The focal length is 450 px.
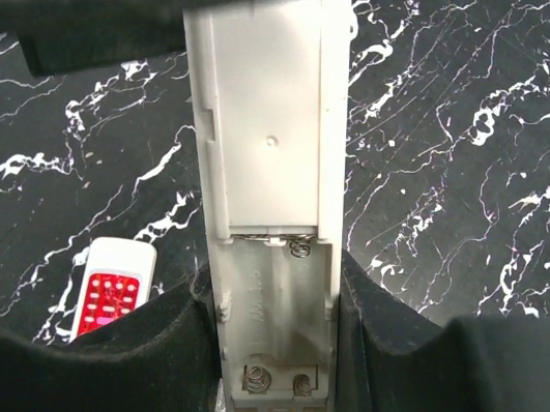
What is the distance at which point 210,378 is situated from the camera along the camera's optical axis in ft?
0.368

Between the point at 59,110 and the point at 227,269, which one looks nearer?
the point at 227,269

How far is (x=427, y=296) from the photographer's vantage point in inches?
15.77

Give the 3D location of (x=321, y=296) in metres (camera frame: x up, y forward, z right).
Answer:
(-0.022, 0.107, 0.011)

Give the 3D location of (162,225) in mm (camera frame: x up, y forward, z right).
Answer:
(-17, 407, -100)

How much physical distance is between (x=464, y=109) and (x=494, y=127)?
36mm

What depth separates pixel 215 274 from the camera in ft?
0.340

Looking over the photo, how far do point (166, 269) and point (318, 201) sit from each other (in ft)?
1.073

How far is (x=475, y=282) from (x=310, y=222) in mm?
363

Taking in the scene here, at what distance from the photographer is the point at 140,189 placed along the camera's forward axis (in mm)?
414

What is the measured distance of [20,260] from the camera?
39.8cm

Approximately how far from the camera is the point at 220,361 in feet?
0.381

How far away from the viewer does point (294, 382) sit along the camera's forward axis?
0.116 meters

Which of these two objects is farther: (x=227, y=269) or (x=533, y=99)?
(x=533, y=99)

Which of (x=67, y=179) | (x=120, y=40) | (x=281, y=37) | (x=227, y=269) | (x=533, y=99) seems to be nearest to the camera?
(x=281, y=37)

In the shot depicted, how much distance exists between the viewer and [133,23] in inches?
5.15

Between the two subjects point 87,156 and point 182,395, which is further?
point 87,156

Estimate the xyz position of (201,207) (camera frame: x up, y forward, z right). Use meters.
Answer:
(-0.001, 0.412, -0.066)

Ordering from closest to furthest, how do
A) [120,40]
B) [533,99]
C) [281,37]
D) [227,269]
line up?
1. [281,37]
2. [227,269]
3. [120,40]
4. [533,99]

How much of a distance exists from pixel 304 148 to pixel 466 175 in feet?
1.258

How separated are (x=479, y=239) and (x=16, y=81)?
18.09 inches

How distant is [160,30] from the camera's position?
0.435 ft

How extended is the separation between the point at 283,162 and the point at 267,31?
0.97 inches
